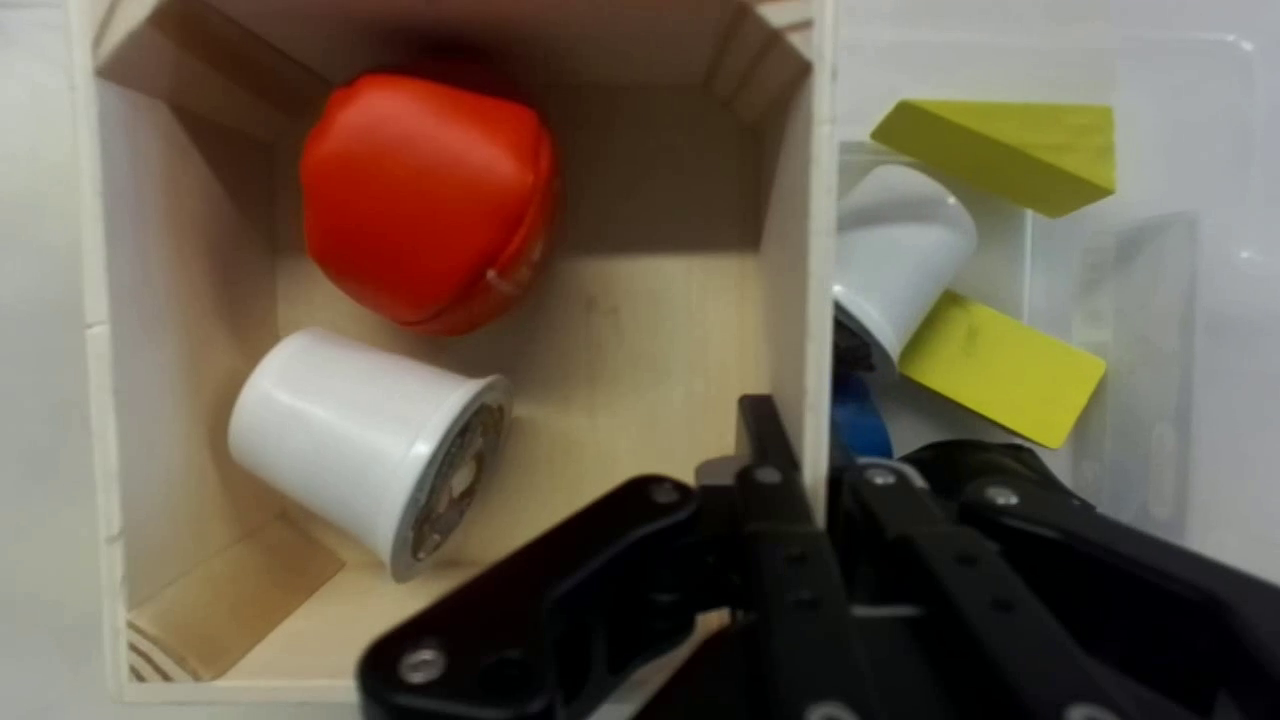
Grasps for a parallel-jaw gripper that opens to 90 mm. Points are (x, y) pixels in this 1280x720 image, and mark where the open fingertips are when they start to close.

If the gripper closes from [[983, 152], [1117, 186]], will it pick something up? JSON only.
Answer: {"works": false, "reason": "finger_hits_object"}

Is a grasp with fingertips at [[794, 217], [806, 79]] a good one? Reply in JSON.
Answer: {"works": false, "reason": "misses"}

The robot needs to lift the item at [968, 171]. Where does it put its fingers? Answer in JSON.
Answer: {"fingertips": [[963, 224], [973, 87]]}

